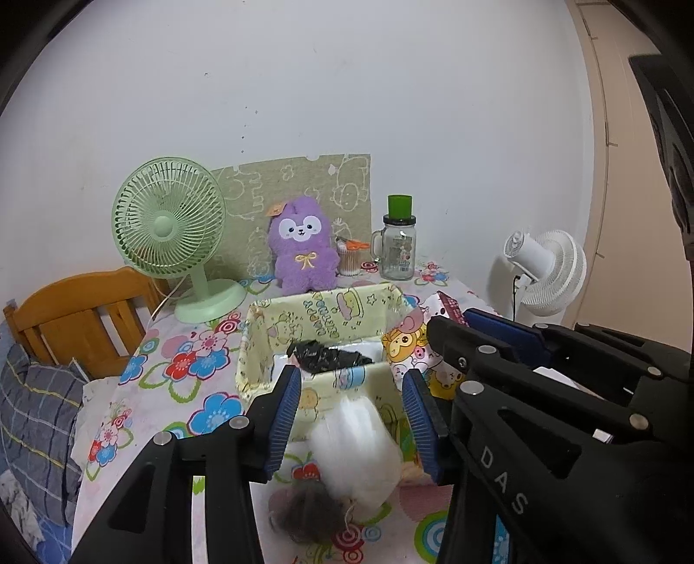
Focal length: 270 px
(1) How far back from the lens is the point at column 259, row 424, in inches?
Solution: About 3 inches.
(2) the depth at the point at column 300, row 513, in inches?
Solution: About 7 inches.
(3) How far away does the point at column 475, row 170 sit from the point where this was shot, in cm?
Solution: About 65 centimeters.
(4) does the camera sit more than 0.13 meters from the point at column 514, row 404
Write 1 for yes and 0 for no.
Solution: 0
